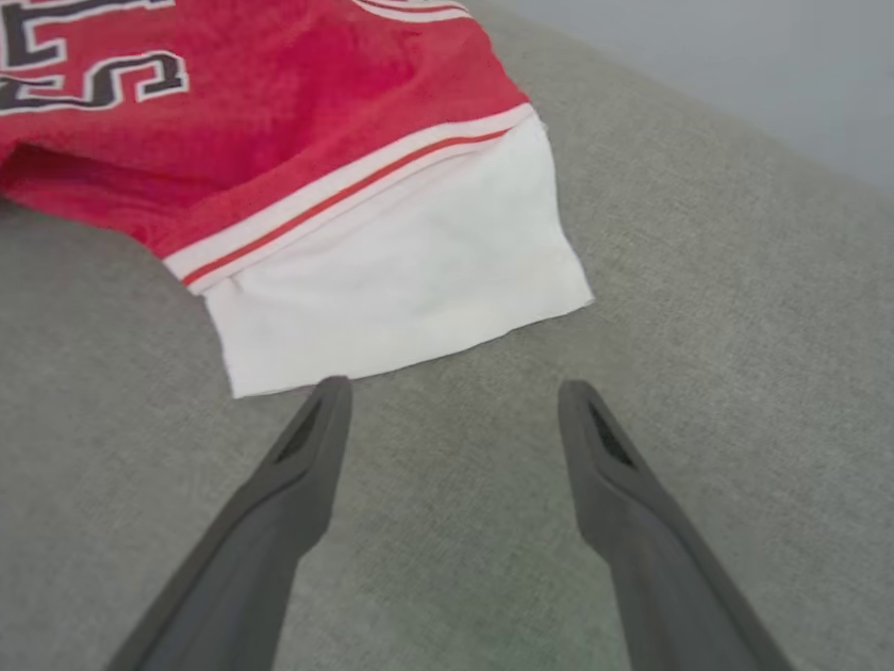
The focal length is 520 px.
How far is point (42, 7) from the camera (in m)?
0.184
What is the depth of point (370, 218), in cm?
20.5
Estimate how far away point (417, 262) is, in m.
0.202
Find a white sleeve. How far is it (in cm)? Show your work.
Pixel: (394, 292)
Endpoints: (217, 332), (557, 210)
Span in pixels = √((557 - 217)² + (332 - 210)²) = 361 px
True span ≈ 14.0 cm
Distance = focal length · true span / span in pixels = 520 · 14.0 / 361 = 20.2 cm
